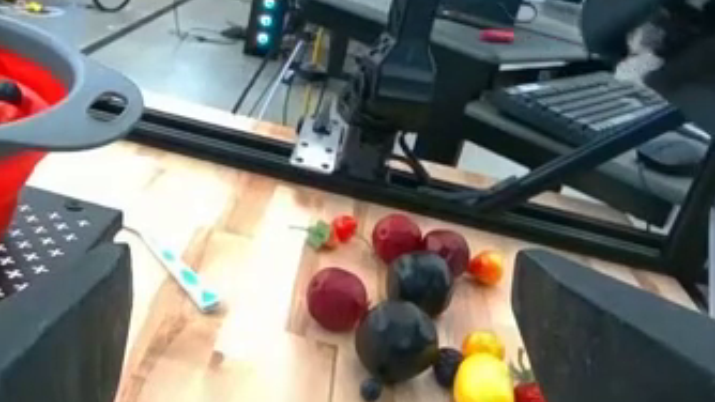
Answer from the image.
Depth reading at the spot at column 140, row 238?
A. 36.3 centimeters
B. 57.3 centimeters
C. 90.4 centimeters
B. 57.3 centimeters
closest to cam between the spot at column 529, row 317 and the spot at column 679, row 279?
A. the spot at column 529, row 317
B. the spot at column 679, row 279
A. the spot at column 529, row 317
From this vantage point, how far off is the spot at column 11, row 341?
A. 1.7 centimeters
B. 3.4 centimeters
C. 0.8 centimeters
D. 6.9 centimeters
D. 6.9 centimeters
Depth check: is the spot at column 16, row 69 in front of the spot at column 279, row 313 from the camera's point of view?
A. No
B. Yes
B. Yes
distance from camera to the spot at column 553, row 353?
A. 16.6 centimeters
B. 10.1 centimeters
B. 10.1 centimeters
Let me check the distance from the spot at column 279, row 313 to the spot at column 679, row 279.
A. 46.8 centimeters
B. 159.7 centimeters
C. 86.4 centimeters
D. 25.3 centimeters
A. 46.8 centimeters
